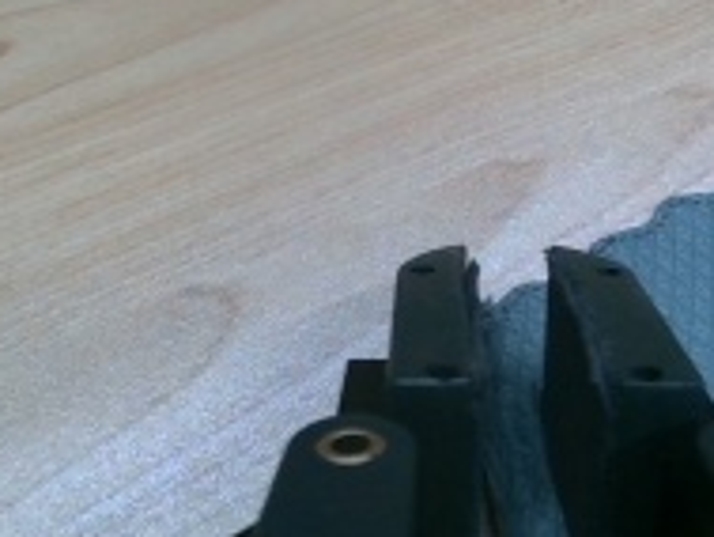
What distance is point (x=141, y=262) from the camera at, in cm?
12.4 centimeters

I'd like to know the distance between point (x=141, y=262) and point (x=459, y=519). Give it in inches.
2.7 inches

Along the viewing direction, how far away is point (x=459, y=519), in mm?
76 millimeters

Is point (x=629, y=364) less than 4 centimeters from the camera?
no

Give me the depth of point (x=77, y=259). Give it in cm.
12.4 centimeters

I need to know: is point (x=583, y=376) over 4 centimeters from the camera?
yes

